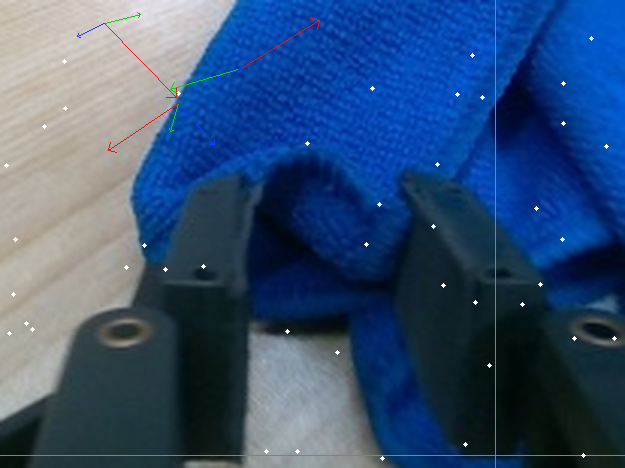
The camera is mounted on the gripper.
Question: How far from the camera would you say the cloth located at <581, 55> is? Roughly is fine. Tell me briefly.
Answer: 5 inches from the camera.

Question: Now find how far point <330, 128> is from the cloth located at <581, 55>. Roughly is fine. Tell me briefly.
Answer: Just about 2 inches.

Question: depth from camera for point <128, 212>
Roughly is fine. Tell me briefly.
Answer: About 5 inches from the camera.

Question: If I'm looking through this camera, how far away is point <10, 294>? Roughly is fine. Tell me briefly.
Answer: Looks like 5 inches.

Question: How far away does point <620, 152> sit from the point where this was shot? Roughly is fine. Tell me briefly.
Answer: 4 inches from the camera.

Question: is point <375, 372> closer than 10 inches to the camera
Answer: Yes.

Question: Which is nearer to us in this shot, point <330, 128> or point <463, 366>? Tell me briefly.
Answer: Looks like point <463, 366>.

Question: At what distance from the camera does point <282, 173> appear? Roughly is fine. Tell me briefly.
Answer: 4 inches from the camera.

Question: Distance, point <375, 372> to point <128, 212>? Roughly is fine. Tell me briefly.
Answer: Straight line: 2 inches.

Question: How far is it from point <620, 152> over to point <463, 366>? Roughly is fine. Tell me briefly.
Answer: Looks like 2 inches.

